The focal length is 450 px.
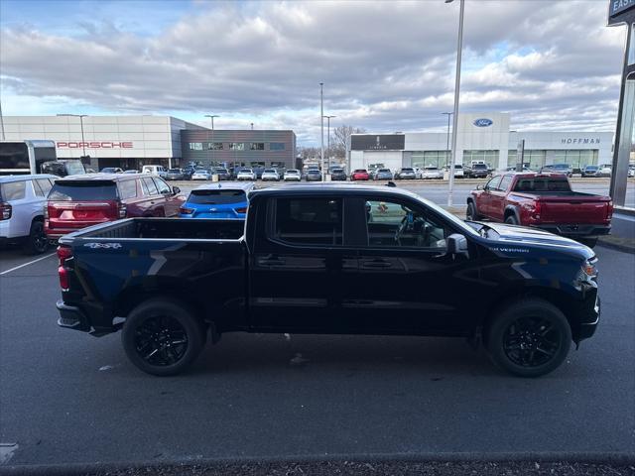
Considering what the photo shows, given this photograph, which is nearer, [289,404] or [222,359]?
[289,404]

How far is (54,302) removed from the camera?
6.75 meters

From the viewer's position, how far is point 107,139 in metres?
68.7

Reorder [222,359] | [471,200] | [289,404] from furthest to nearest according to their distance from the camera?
1. [471,200]
2. [222,359]
3. [289,404]

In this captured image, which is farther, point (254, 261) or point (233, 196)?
point (233, 196)

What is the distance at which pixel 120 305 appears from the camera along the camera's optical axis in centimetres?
440

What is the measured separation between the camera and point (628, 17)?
1252 cm

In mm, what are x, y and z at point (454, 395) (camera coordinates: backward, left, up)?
(-3994, -1215, -1391)

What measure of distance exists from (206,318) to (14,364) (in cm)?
213

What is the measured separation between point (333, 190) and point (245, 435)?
2.27m

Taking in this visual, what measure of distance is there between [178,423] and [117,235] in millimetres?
2474

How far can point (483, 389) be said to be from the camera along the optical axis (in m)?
4.09

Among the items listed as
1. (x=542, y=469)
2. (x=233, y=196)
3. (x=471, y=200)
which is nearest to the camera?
(x=542, y=469)

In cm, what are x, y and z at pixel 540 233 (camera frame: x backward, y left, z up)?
(-483, -238, 5)

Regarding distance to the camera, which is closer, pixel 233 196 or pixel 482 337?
pixel 482 337

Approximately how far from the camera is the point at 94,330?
4441 mm

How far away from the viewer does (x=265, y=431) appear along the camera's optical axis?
3.44 meters

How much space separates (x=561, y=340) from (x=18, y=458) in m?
4.47

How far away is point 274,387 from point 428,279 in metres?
1.73

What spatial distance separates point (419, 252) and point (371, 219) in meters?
0.54

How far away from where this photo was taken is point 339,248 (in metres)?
4.18

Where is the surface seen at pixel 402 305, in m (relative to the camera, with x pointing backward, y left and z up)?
(-4.21, -0.79, -0.63)

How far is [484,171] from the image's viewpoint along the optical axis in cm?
5206
